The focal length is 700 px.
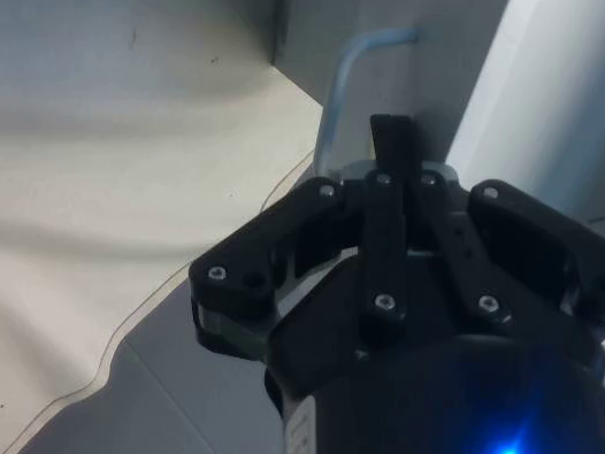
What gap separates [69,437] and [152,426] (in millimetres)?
165

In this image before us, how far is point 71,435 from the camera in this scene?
1303 millimetres

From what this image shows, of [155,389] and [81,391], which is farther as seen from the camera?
[155,389]

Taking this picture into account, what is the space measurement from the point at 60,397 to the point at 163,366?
2.176 ft

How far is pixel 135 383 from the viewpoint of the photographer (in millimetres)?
1318

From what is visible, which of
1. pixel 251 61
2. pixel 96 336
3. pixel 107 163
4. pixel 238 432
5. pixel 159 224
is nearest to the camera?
pixel 107 163

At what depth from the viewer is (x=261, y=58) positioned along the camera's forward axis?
0.56 m

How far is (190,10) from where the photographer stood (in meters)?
0.48

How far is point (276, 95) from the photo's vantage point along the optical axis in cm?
60.3

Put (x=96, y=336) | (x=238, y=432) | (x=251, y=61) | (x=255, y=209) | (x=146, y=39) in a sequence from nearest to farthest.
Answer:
1. (x=146, y=39)
2. (x=251, y=61)
3. (x=96, y=336)
4. (x=255, y=209)
5. (x=238, y=432)

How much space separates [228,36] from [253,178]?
16.5 centimetres

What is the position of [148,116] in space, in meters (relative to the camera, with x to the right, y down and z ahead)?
(-0.113, -0.081, 0.518)

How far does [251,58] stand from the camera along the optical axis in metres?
0.55

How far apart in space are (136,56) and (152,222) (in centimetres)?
16.4

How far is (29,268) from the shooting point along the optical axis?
1.745 feet

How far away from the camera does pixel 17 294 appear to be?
54.1cm

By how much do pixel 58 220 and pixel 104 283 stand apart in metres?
0.10

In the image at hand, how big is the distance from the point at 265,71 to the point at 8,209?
22.5cm

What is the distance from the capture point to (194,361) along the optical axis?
4.296 feet

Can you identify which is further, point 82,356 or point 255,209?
point 255,209

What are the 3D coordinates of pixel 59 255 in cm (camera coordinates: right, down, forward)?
(-18.9, 2.2, 54.6)

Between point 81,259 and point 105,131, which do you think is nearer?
point 105,131

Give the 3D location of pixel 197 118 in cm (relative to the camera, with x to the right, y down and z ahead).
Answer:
(-8.3, -8.5, 55.4)
